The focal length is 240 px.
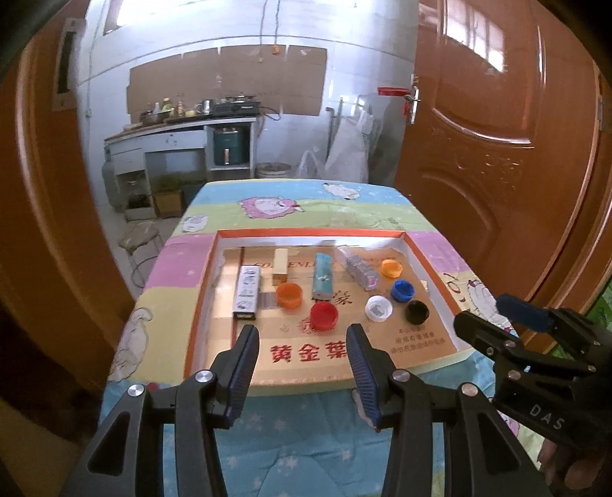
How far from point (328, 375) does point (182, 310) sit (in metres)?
0.18

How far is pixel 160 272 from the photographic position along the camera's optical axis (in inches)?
11.41

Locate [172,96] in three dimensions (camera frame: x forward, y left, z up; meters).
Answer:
(1.530, 1.148, 1.368)

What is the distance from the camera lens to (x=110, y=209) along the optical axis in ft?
5.99

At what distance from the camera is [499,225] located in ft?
1.66

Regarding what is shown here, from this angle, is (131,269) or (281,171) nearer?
(131,269)

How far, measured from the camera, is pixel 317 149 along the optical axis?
1470 millimetres

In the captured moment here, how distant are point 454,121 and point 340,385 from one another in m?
0.88

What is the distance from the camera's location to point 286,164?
6.549 feet

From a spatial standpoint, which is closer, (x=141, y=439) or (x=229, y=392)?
(x=141, y=439)

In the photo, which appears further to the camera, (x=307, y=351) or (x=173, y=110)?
(x=173, y=110)

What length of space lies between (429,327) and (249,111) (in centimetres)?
155.1

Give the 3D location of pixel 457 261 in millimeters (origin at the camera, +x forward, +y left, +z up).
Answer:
(387, -288, -19)

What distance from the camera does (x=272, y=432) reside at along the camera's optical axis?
15.2 centimetres

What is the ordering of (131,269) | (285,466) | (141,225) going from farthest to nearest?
(131,269)
(141,225)
(285,466)

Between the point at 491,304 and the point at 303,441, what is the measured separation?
348mm

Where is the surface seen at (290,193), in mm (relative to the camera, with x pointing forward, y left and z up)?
(545, 37, 128)

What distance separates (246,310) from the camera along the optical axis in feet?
0.77

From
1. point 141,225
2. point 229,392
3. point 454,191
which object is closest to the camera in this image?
point 229,392

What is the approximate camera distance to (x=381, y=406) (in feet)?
0.20

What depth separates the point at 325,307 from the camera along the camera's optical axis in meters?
0.25

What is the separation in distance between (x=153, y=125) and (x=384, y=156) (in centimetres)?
167.0

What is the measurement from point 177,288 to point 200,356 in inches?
4.34
